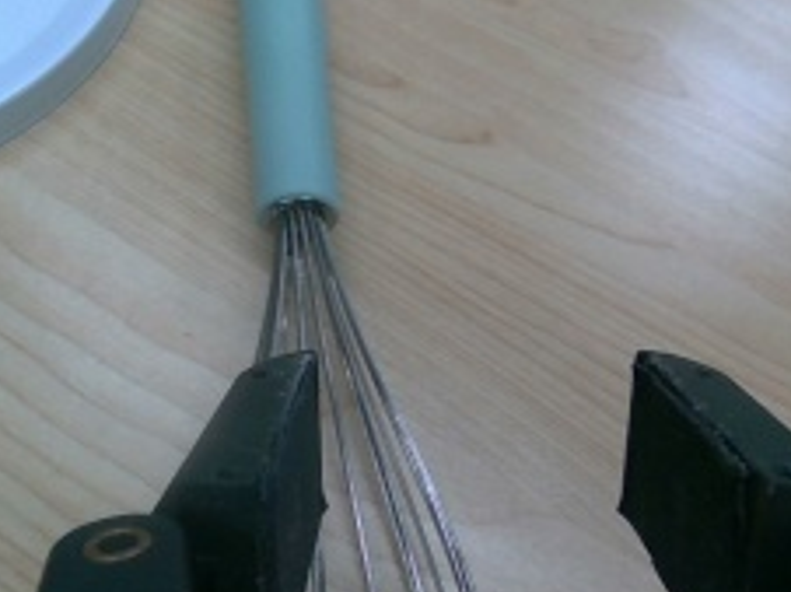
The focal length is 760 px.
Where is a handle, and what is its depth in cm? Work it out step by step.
Location: (281, 8)
Edge pixels: (250, 94), (327, 88)
Size in pixels = sqrt((327 - 250)**2 + (94 - 88)**2) = 77 px
Actual size ~ 2.0 cm
Depth = focal length * actual size / size in pixels = 760 * 2.0 / 77 = 19.7 cm
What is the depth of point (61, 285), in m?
0.194
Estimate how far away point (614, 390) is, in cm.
21.2
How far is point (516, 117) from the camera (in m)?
0.243
